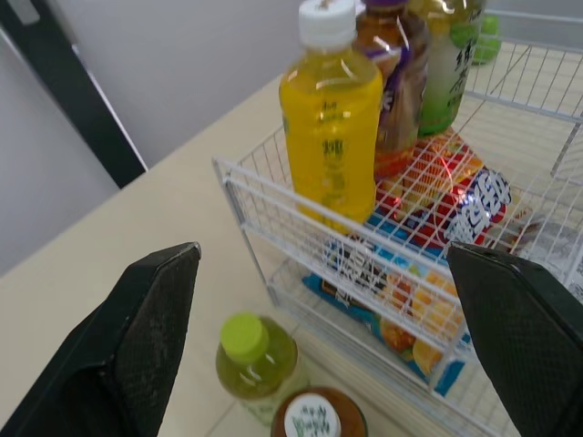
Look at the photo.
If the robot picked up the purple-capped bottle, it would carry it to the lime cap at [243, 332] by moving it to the left in the frame.
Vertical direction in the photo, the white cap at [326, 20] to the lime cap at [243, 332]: down.
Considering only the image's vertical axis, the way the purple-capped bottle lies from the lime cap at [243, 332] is up.
